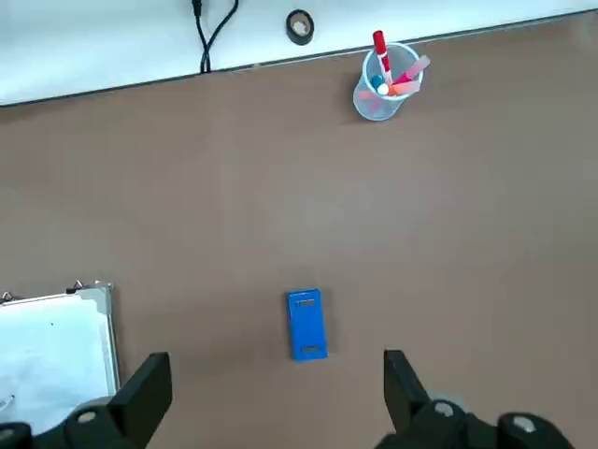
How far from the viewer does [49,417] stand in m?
0.580

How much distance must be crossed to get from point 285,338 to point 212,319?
12.5 cm

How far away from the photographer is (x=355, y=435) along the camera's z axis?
590 millimetres

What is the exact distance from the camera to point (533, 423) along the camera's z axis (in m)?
0.088

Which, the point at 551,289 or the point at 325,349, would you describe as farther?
the point at 551,289

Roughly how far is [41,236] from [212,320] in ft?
1.059

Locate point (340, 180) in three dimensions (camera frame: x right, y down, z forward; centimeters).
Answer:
(6.9, -7.8, 61.8)

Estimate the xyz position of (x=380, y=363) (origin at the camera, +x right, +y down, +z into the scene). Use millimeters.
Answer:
(134, 228, 598)

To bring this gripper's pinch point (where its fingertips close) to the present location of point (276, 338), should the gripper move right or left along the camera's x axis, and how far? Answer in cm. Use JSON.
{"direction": "left", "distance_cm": 3.1}

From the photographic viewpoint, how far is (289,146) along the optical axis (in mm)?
620

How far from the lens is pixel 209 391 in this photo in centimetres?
59.3

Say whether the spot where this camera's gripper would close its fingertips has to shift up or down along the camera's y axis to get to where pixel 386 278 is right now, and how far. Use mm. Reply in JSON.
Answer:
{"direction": "down", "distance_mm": 33}

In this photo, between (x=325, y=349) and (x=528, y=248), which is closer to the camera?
(x=325, y=349)

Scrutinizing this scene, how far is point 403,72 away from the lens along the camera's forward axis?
0.566 metres

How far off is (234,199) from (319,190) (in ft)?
0.475

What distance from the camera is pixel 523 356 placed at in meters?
0.601

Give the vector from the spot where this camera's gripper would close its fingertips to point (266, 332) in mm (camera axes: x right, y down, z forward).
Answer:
(-47, 122, 444)

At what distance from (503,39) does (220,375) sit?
2.493 feet

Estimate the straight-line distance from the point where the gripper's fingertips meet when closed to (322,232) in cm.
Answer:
46.0

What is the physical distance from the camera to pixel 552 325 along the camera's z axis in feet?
1.986

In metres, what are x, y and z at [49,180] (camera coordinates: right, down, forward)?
(-0.429, -0.079, 0.612)

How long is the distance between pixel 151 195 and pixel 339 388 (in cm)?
45.1

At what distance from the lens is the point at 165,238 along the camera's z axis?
23.93 inches

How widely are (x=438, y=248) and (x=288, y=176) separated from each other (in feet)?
0.928

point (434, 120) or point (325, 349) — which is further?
point (434, 120)
